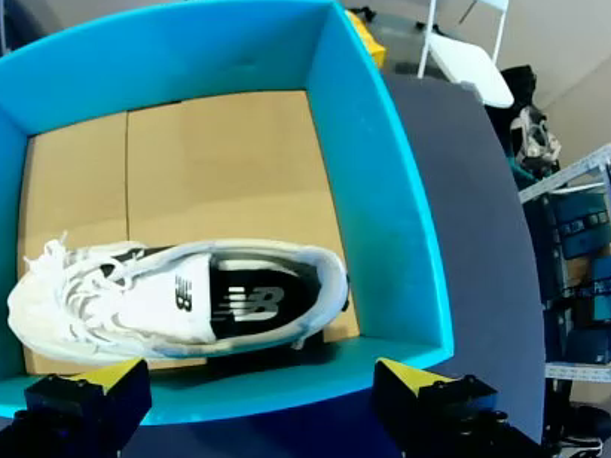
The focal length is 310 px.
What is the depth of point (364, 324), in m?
0.276
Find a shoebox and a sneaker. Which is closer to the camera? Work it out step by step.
Shoebox: pixel (162, 58), depth ~ 25.1 cm
Sneaker: pixel (205, 299), depth ~ 17.6 cm
Depths: 17.6 < 25.1
Answer: sneaker
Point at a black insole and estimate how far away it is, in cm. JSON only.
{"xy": [251, 301], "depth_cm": 24.4}
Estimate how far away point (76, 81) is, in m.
0.242
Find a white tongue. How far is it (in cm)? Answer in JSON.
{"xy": [167, 304], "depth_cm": 18.1}
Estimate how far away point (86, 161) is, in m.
0.299
